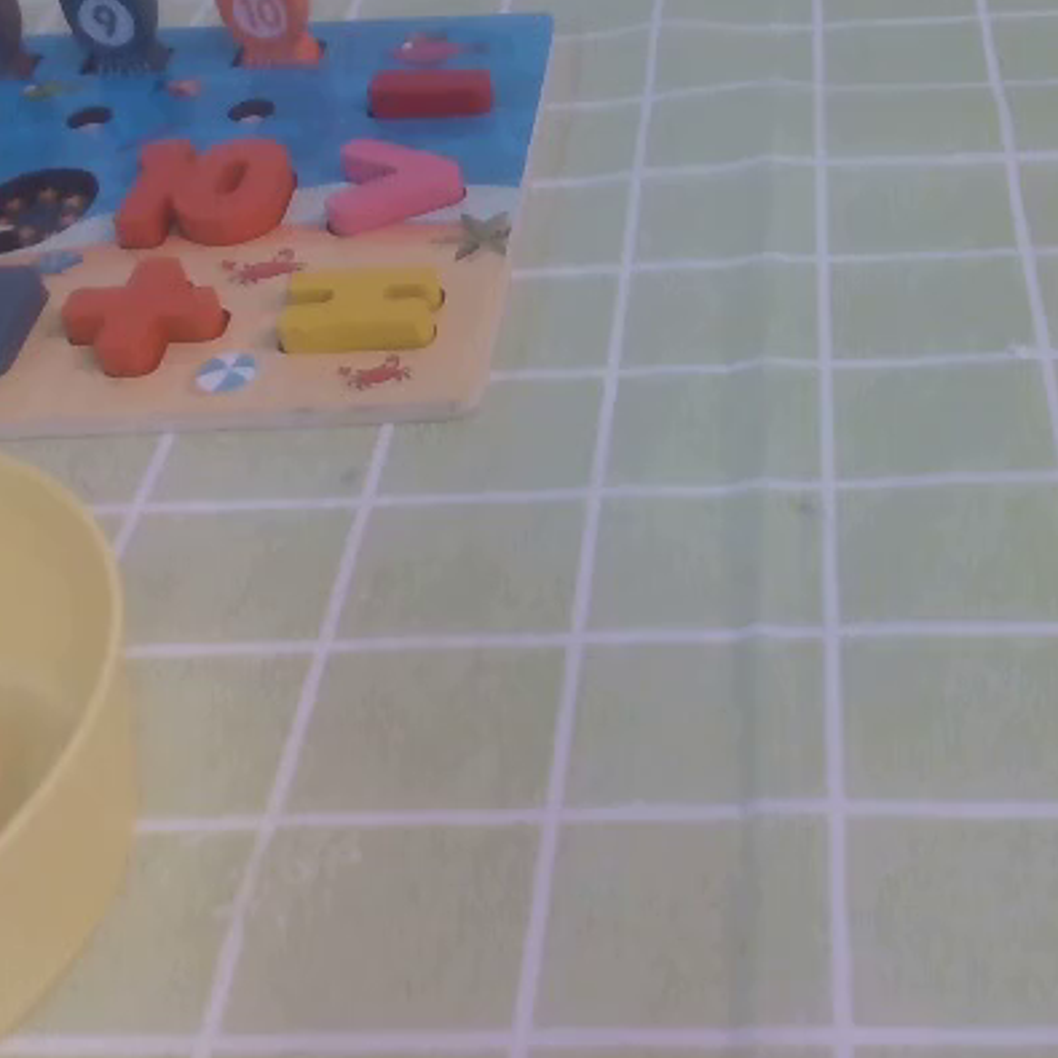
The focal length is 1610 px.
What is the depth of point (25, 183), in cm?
42.7
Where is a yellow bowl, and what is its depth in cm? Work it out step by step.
Pixel: (6, 593)
Opposite edges: (12, 462), (12, 1027)
Span in the image = 1027 − 462 = 565 px
Physical span ≈ 9.2 cm
Distance from the camera = focal length × physical span / span in the image = 1610 × 9.2 / 565 = 26.2 cm
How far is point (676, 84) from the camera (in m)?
0.449
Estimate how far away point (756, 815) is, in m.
0.268
